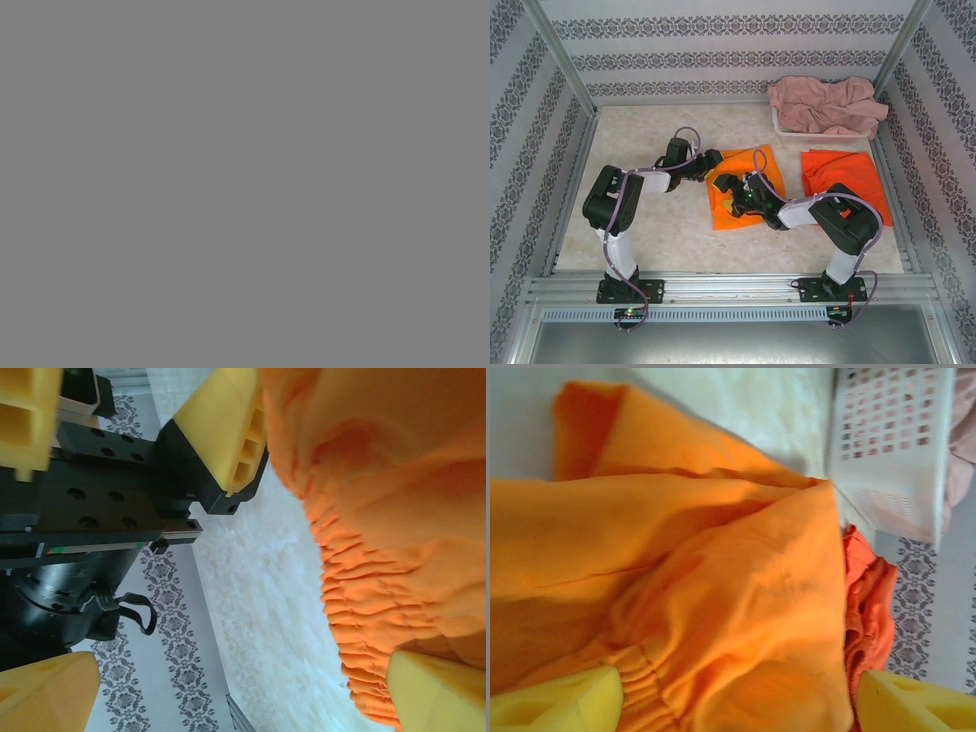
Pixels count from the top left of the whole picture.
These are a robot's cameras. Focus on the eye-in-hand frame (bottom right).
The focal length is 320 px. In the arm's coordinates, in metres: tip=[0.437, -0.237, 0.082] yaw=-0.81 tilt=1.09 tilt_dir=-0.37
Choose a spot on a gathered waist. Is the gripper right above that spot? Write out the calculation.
Gathered waist: at (643, 695)
Where the gripper would land: (678, 669)
Error right in the picture ≈ -0.008 m
Error up in the picture ≈ -0.007 m
Picture right, in the arm's axes = (cos(yaw), sin(yaw)) = (cos(-0.81), sin(-0.81)) = (0.689, -0.724)
Picture up, in the arm's axes = (-sin(yaw), cos(yaw)) = (0.724, 0.689)
Move = error right * picture right + error up * picture up = -0.008 * (0.689, -0.724) + (-0.007) * (0.724, 0.689) = (-0.011, 0.001) m
New position = tip + move = (0.437, -0.237) + (-0.011, 0.001) = (0.426, -0.236) m
Distance to move = sqrt((-0.011)^2 + 0.001^2) = 0.011 m
Lined up (within 0.02 m)? 0.011 < 0.02, so yes
